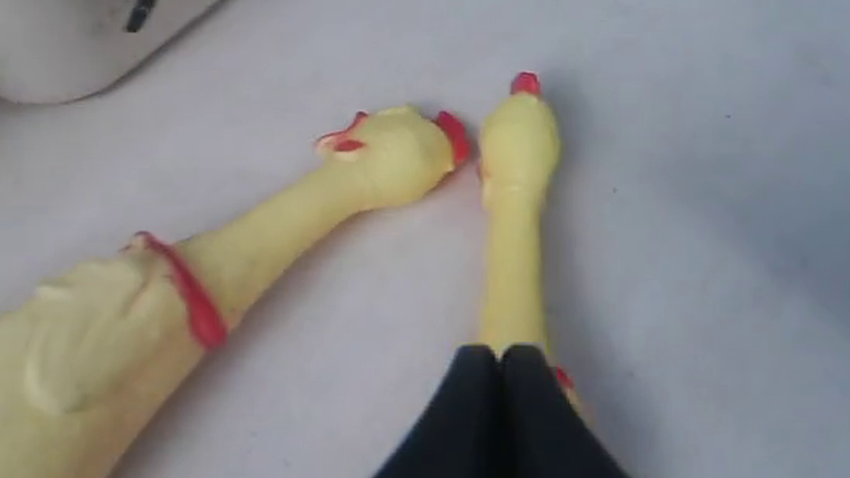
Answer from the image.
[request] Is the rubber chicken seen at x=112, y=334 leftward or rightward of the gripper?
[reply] Left
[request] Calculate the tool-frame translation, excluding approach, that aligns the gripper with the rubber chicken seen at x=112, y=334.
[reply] Left 5.0 inches, then down 2.3 inches
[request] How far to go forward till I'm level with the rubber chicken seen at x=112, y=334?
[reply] 4.7 inches
